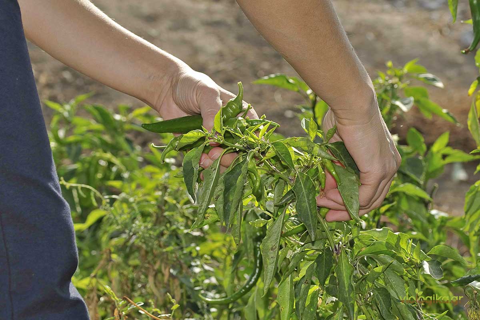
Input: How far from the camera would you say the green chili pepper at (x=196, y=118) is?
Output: 1.091 metres
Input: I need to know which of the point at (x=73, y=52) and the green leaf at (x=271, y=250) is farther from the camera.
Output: the point at (x=73, y=52)
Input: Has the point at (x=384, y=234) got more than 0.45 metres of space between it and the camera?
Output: yes
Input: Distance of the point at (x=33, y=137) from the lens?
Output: 0.955 metres
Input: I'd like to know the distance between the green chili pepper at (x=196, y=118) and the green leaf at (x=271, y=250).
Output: 0.224 metres
